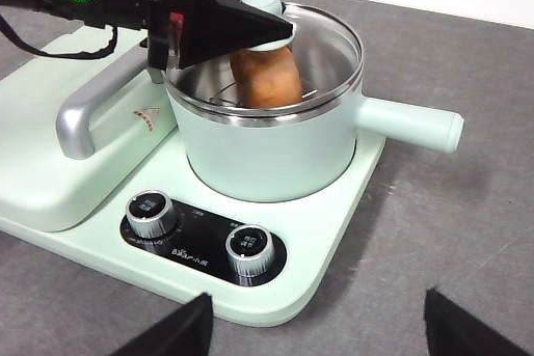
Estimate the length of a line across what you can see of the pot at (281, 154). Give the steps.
Real span ≈ 15.0 cm
Edge pixels: (285, 8), (337, 178)
Apparent span = √((337 - 285)² + (178 - 8)²) = 178 px
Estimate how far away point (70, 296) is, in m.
0.385
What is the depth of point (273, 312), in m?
0.316
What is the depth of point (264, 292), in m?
0.324
